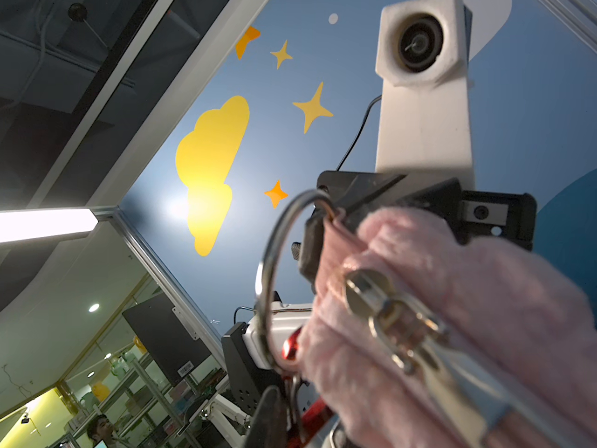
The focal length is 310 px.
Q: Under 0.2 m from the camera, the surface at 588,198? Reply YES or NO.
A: NO
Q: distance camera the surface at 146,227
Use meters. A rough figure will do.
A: I'd say 0.90 m.
